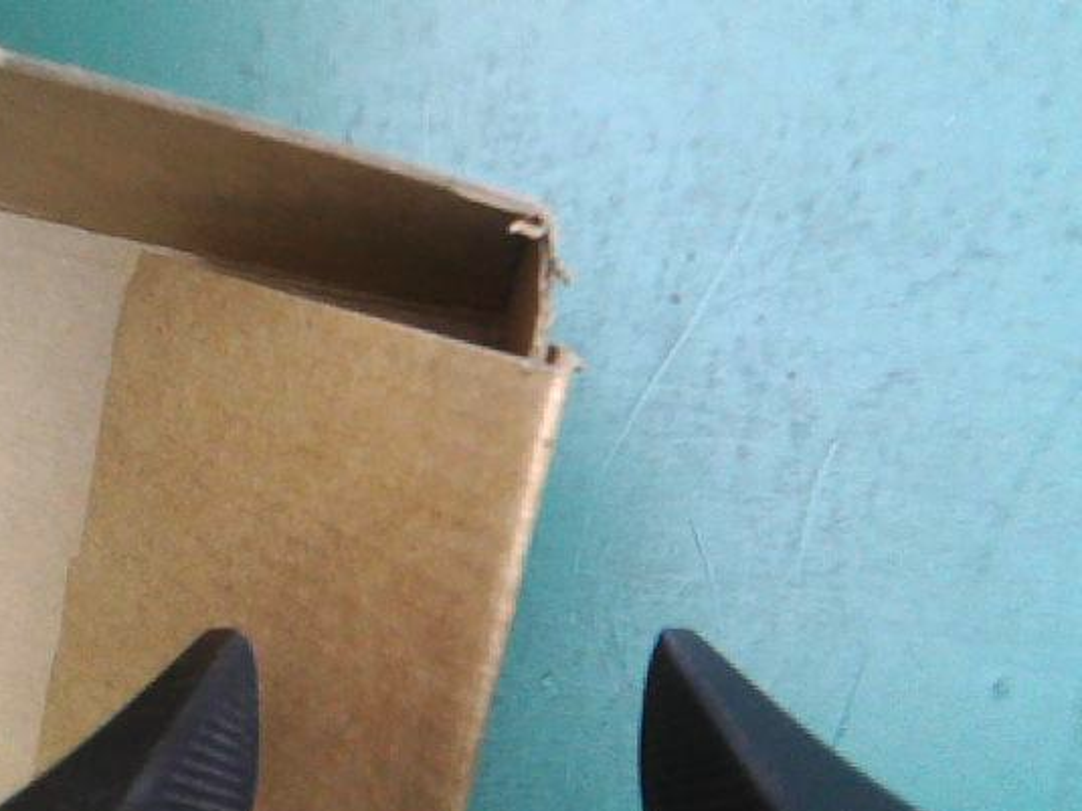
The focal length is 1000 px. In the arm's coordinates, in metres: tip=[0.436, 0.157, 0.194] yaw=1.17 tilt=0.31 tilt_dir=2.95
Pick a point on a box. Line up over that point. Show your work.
Box: at (51, 284)
Where the gripper would land: (444, 696)
Offset right in the picture ~ -0.096 m
Offset up in the picture ~ 0.060 m
Picture right, in the arm's axes = (cos(yaw), sin(yaw)) = (cos(1.17), sin(1.17)) = (0.390, 0.921)
Picture up, in the arm's axes = (-sin(yaw), cos(yaw)) = (-0.921, 0.390)
Move = offset right * picture right + offset up * picture up = -0.096 * (0.390, 0.921) + 0.060 * (-0.921, 0.390) = (-0.093, -0.065) m
New position = tip + move = (0.436, 0.157) + (-0.093, -0.065) = (0.343, 0.092) m
Length of the move = sqrt((-0.093)**2 + (-0.065)**2) = 0.113 m
Lined up already (within 0.02 m)? 0.113 >= 0.02, so no
